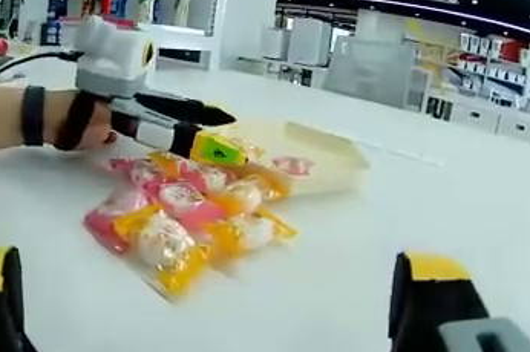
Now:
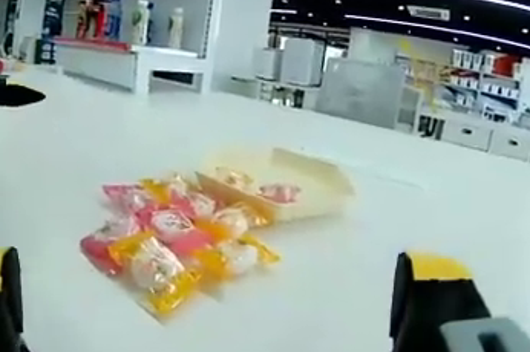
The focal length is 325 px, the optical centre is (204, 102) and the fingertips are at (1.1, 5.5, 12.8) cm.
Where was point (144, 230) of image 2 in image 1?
[152, 203]
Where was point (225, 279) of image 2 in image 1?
[238, 254]
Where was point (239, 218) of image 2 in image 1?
[252, 190]
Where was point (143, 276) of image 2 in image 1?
[151, 251]
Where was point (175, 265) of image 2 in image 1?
[184, 240]
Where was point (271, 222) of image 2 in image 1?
[285, 195]
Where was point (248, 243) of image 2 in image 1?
[262, 217]
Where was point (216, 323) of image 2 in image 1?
[227, 301]
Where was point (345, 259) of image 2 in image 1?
[361, 234]
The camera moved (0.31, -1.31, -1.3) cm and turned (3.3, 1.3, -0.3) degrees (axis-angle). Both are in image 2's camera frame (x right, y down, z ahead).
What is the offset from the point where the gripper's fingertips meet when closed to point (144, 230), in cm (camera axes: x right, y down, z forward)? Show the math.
In image 1: (152, 203)
Lens distortion: small
Corrected for the turn = (152, 203) rotated by (-3.3, -1.3, 0.3) degrees = (143, 224)
Parallax in y = 224 - 230 = -6 px, too small to triangulate
Depth by eye: about 25.0 cm
Right of the camera: about -4.9 cm
Down from the camera: about 10.6 cm
From the fingertips = (right, down, depth) - fingertips = (-4.9, 10.6, 25.0) - (1.1, 5.5, 12.8) = (-6.0, 5.1, 12.2) cm
Would the fingertips close on that exact spot? no
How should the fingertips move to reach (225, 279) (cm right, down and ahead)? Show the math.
In image 1: (238, 254)
Lens distortion: too large to triangulate
Depth by eye: about 22.0 cm
Right of the camera: about 1.7 cm
Down from the camera: about 13.5 cm
From the fingertips = (right, down, depth) - fingertips = (1.7, 13.5, 22.0) - (1.1, 5.5, 12.8) = (0.6, 8.0, 9.2) cm
Would the fingertips close on that exact spot? no
